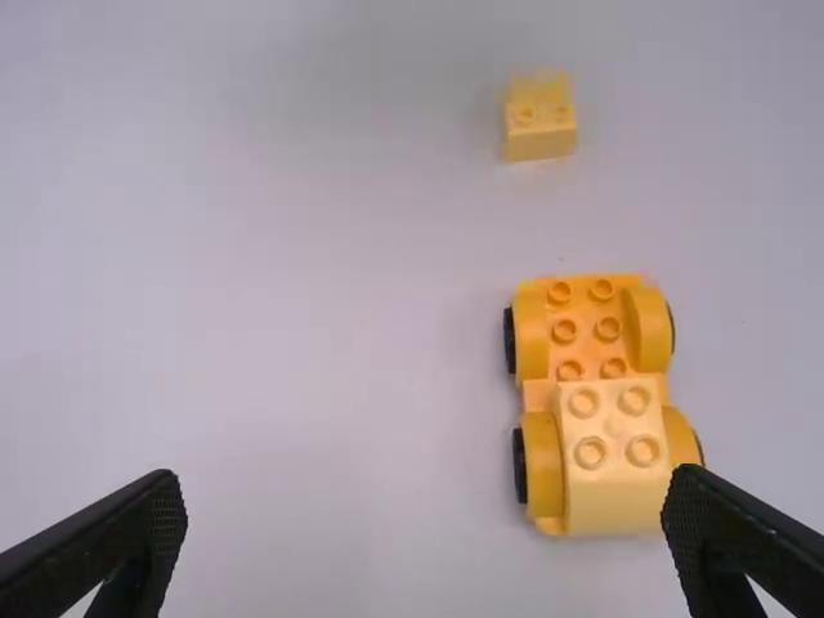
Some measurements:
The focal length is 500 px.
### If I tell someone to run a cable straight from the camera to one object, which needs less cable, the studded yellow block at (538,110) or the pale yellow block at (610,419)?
the pale yellow block

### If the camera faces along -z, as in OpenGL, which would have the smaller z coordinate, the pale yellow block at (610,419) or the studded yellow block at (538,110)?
the studded yellow block

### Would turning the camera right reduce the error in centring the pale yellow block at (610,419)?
yes

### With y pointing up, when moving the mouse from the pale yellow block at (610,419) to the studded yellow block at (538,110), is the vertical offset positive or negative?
positive

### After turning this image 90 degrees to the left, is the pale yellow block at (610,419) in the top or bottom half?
top

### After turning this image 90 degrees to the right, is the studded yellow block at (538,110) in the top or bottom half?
bottom

